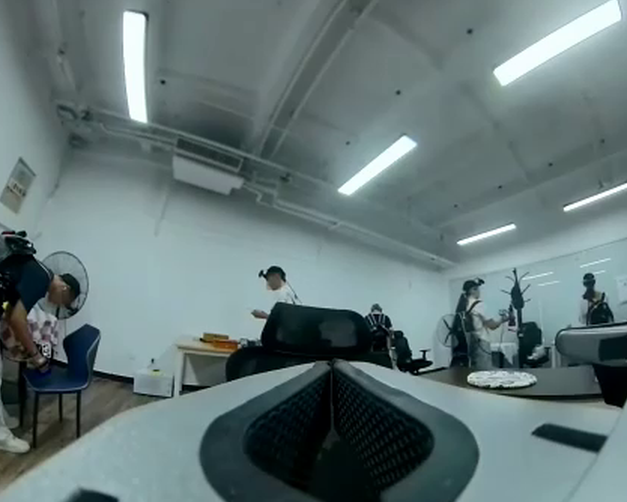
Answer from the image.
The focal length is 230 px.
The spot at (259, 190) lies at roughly 3.1m from the camera.
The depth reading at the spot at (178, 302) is 2.8m.
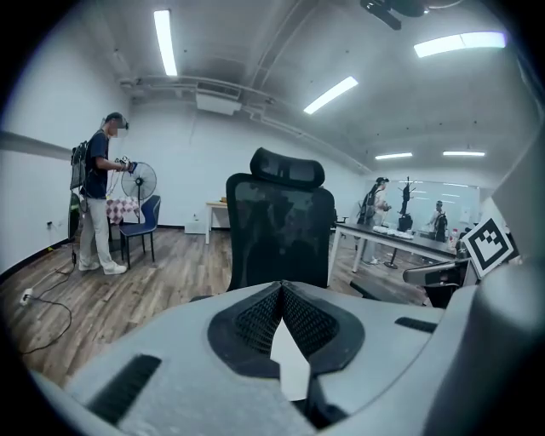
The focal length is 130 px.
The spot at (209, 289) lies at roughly 1.1m from the camera.
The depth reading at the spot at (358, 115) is 2.7m.
